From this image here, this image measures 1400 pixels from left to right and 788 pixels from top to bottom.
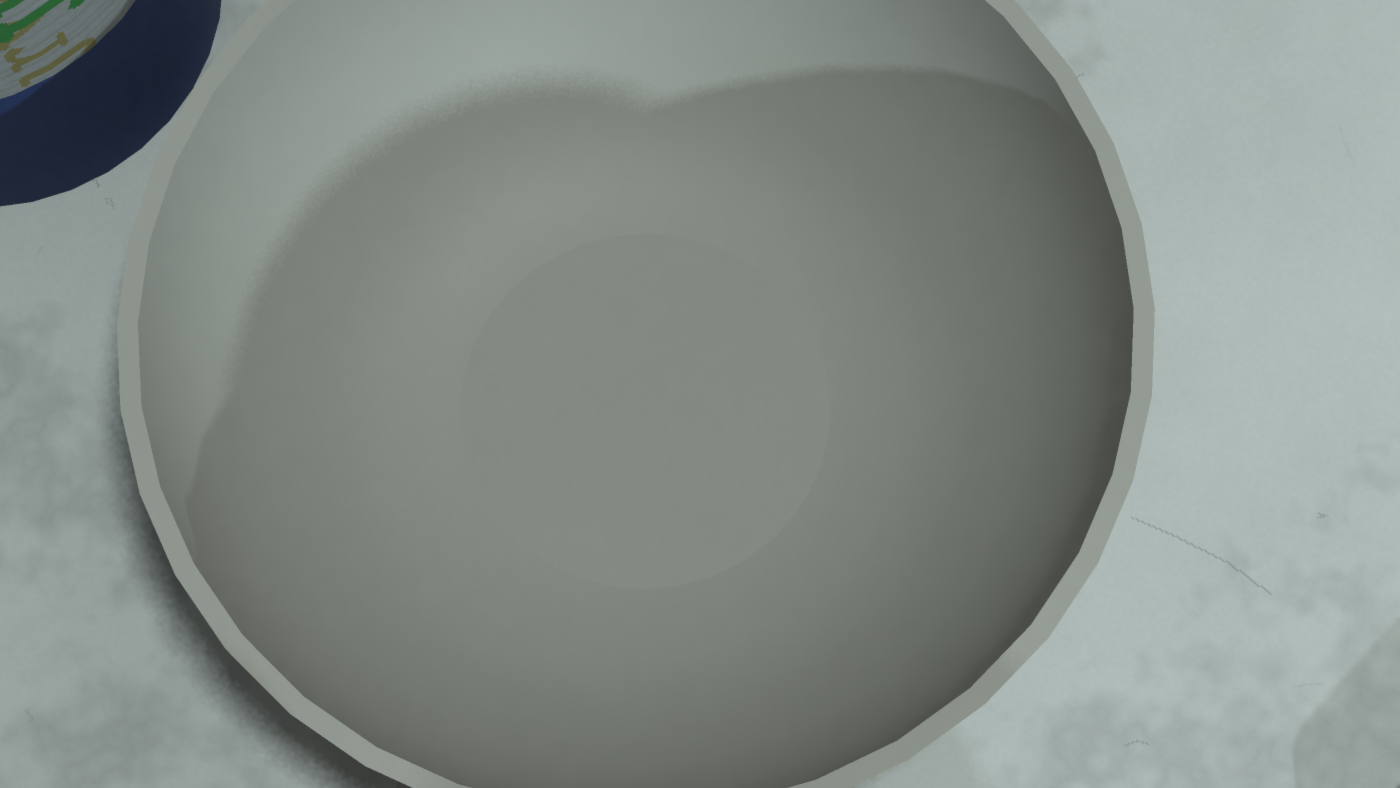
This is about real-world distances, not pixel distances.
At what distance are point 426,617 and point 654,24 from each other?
0.10m

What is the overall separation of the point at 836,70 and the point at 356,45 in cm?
7.5

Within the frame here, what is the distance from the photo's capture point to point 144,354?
416mm

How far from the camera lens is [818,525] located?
0.45m

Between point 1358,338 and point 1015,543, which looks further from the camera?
point 1358,338

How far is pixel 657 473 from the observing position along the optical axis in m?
0.46

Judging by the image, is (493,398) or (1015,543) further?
(493,398)

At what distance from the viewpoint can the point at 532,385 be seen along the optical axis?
45.9 centimetres

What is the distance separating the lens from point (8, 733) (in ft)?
1.47

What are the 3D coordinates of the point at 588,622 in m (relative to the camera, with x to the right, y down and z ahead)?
(-0.017, 0.035, 0.447)

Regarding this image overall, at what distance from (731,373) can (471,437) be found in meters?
0.04

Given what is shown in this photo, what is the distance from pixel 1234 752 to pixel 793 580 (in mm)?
72

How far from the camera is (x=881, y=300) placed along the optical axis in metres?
0.46

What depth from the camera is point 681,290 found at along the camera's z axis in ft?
1.52

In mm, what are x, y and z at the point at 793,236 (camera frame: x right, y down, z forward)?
(15, -25, 465)

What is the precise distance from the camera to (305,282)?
0.45m

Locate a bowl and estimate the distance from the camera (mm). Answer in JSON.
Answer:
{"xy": [635, 376], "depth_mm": 459}
